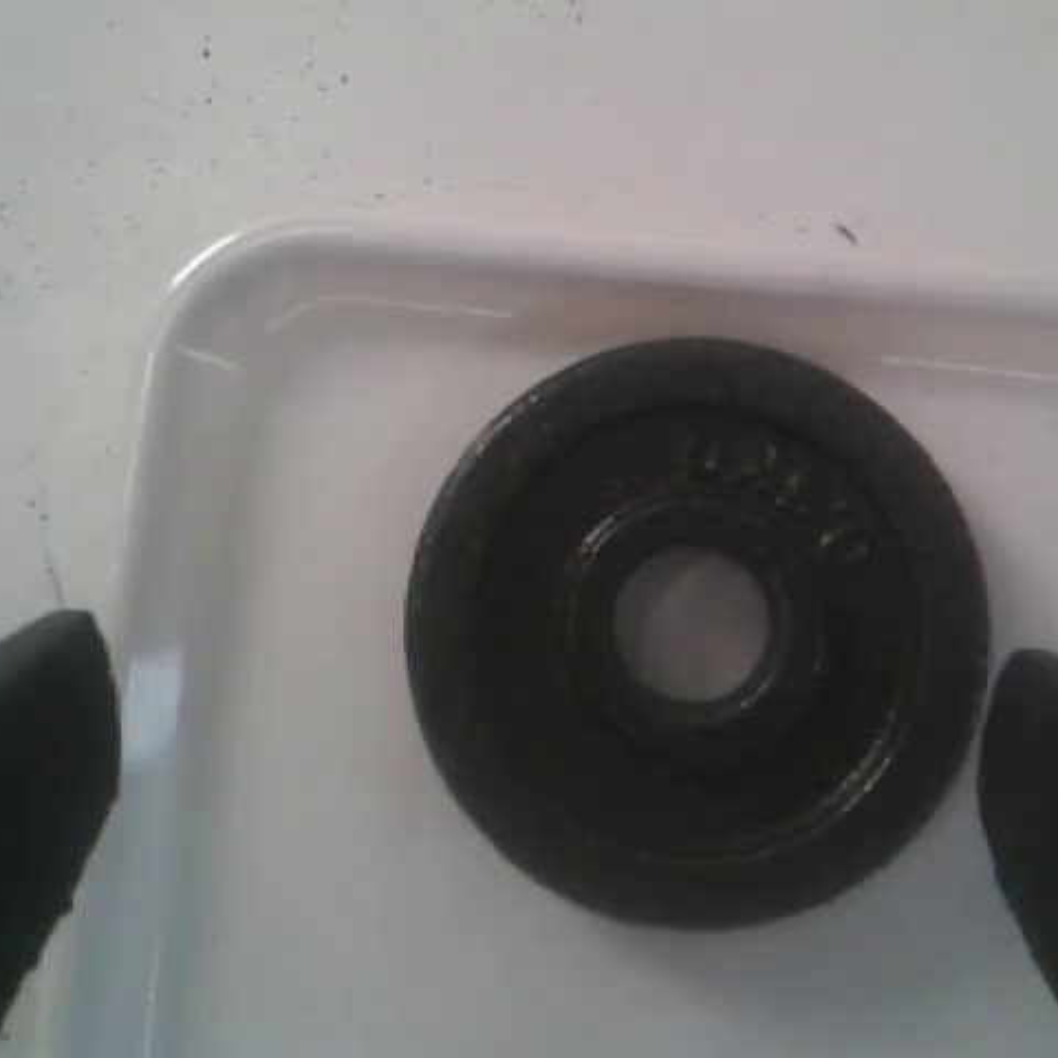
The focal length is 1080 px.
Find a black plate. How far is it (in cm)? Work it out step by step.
Position in the image: (501, 664)
Edges: (696, 340), (696, 926)
Span in pixels = 926 - 340 = 586 px
Real span ≈ 8.6 cm
Depth = focal length × real span / span in pixels = 1080 × 8.6 / 586 = 15.8 cm
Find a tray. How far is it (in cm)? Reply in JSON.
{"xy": [289, 937], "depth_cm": 17.2}
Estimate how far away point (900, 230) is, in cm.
17.8
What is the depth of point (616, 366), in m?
0.164
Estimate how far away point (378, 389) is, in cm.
18.1
